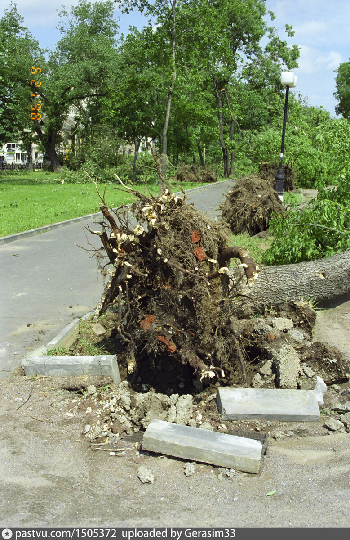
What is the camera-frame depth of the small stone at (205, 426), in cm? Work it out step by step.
Edges: (199, 426), (212, 429)
Real span across the line of sight ≈ 13.2 cm
Span in pixels = sqrt((212 - 199)^2 + (429 - 426)^2) = 13 px
Focal length ≈ 430 px
Distance = focal length * real span / span in pixels = 430 * 13.2 / 13 = 436.6 cm
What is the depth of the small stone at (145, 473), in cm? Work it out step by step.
Edges: (136, 475), (154, 475)
Real span across the line of sight ≈ 13.7 cm
Span in pixels = 154 - 136 = 18 px
Distance = focal length * real span / span in pixels = 430 * 13.7 / 18 = 327.3 cm
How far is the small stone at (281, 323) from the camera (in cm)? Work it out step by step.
Edges: (271, 323), (293, 325)
Real span across the line of sight ≈ 27.6 cm
Span in pixels = sqrt((293 - 271)^2 + (325 - 323)^2) = 22 px
Distance = focal length * real span / span in pixels = 430 * 27.6 / 22 = 539.5 cm
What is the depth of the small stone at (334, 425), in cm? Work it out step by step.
Edges: (325, 422), (344, 427)
Real span across the line of sight ≈ 18.4 cm
Span in pixels = sqrt((344 - 325)^2 + (427 - 422)^2) = 20 px
Distance = focal length * real span / span in pixels = 430 * 18.4 / 20 = 395.6 cm
